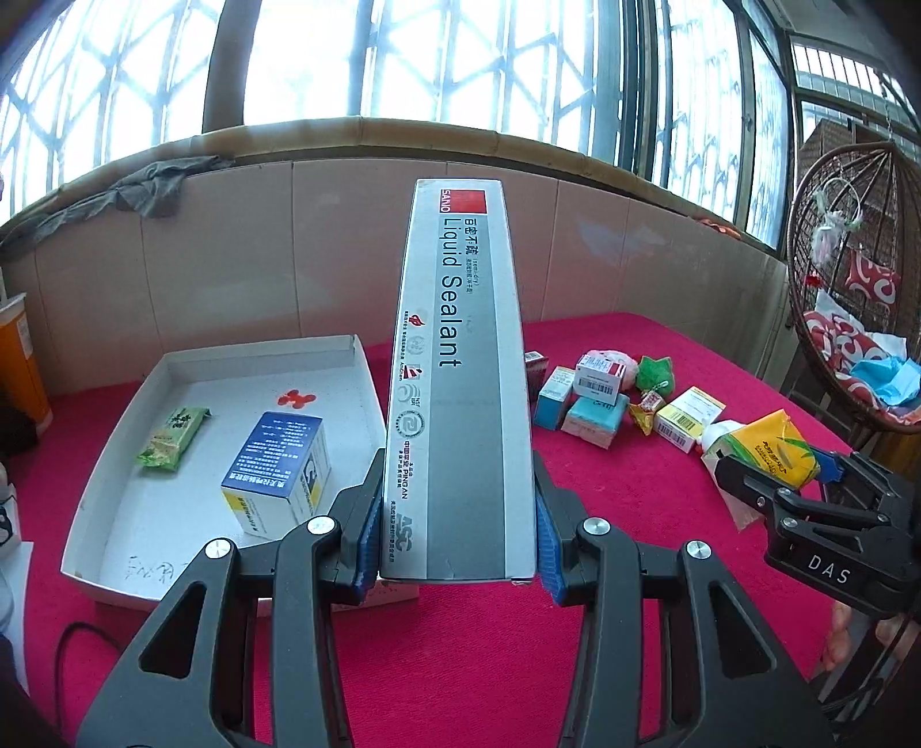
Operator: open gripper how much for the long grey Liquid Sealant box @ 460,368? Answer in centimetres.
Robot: I'd estimate 4.1 cm.
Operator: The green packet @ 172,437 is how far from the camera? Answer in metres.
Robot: 0.244 m from the camera.
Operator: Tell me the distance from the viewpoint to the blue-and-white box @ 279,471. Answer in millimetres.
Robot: It's 192 mm away.
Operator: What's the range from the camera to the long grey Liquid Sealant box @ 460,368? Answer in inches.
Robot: Roughly 4.3 in from the viewpoint.
